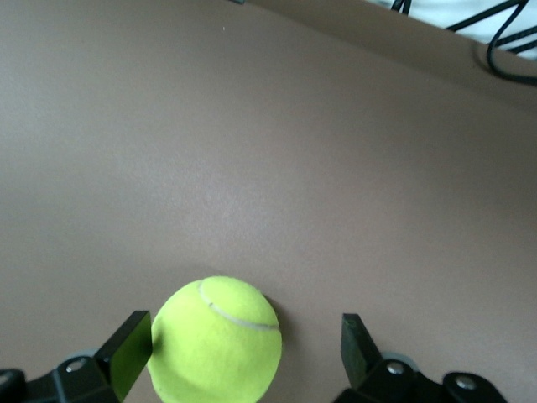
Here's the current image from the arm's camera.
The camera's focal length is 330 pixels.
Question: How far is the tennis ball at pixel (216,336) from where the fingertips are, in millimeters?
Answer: Measured from the fingertips, the tennis ball at pixel (216,336) is 21 mm away.

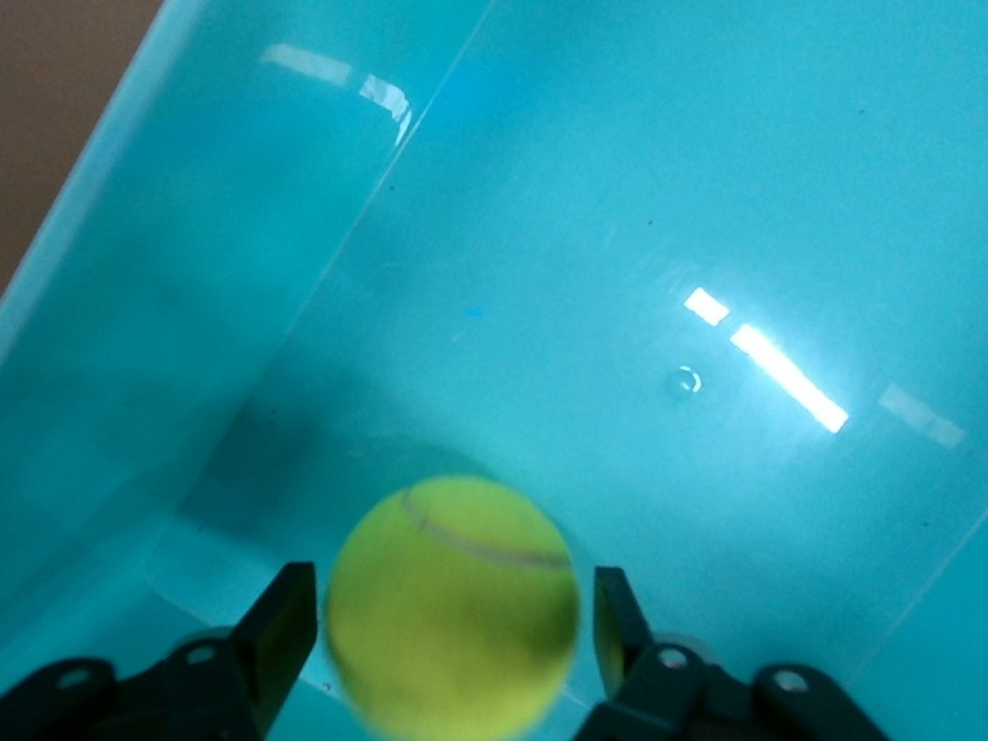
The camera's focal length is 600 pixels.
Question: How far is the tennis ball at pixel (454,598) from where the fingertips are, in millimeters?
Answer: Measured from the fingertips, the tennis ball at pixel (454,598) is 17 mm away.

